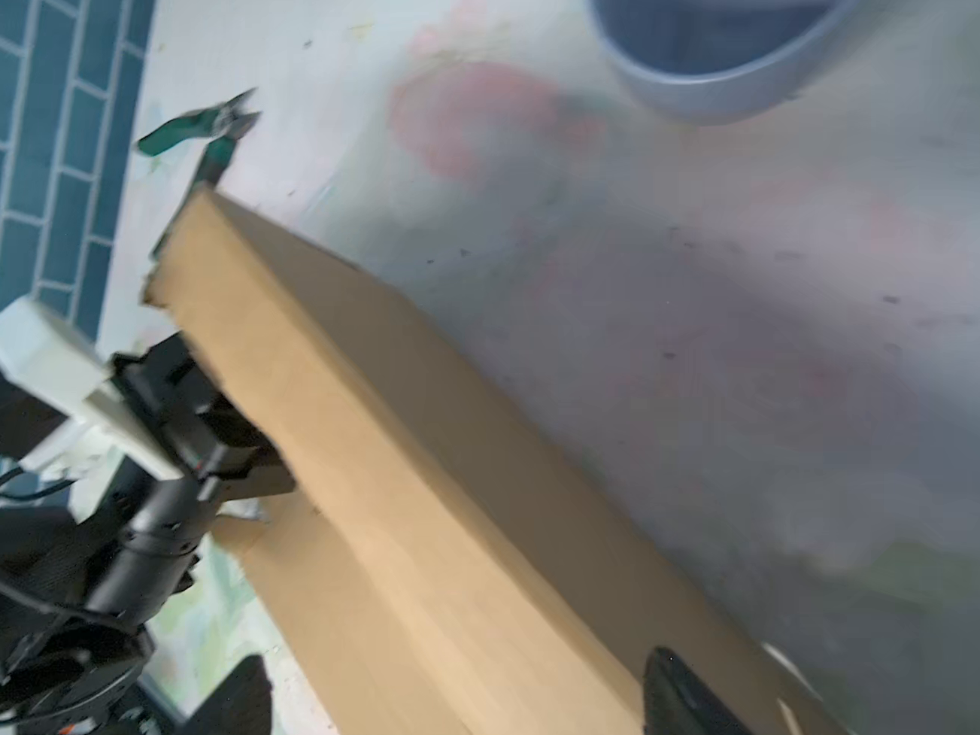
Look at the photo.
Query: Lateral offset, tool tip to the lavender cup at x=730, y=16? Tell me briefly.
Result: About 5.8 inches right.
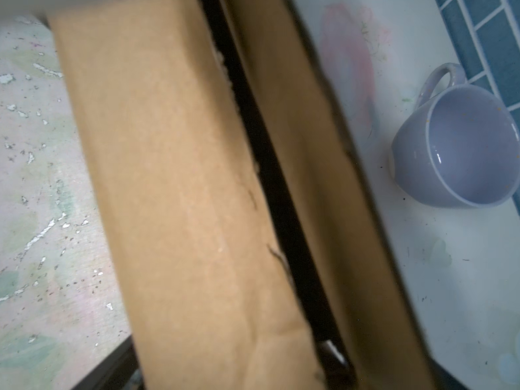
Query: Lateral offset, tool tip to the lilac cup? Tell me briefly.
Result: About 9.6 inches right.
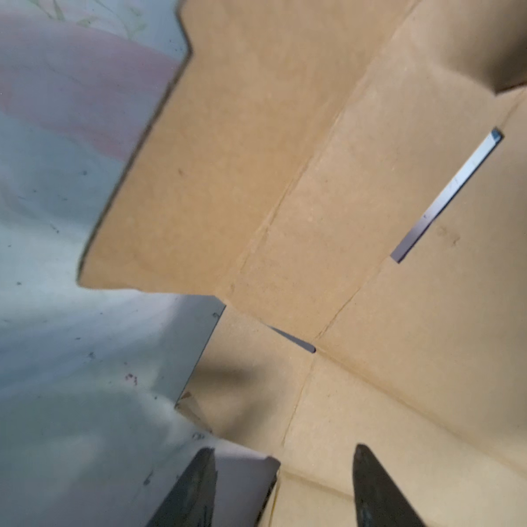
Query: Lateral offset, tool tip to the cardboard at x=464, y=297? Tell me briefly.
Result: About 3.2 inches right.
